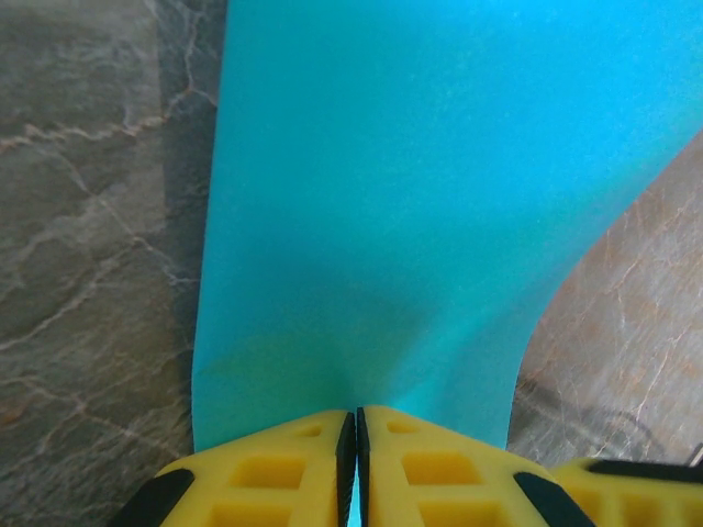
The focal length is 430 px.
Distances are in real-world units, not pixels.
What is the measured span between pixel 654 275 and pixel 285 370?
0.565ft

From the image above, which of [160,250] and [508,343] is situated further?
[508,343]

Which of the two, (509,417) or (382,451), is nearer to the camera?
(382,451)

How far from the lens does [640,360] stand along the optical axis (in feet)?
0.650

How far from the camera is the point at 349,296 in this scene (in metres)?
0.082

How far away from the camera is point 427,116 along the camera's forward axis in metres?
0.079

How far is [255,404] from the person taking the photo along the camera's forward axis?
7.7 cm

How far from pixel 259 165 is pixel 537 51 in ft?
0.215

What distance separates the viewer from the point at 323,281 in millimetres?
78

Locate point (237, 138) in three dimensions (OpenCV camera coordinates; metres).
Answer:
(-0.016, -0.018, 0.062)

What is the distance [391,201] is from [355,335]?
27 millimetres

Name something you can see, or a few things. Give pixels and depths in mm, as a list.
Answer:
- sheet (417, 198): 85 mm

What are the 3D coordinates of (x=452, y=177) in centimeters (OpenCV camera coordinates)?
(2.2, -1.8, 8.9)

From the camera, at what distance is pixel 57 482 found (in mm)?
61

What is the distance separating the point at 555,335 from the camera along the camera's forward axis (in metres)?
0.139

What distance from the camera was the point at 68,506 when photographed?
0.206 ft

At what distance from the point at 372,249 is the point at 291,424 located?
3.6 cm

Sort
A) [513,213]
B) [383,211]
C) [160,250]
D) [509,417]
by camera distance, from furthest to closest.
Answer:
[509,417] > [513,213] > [383,211] > [160,250]
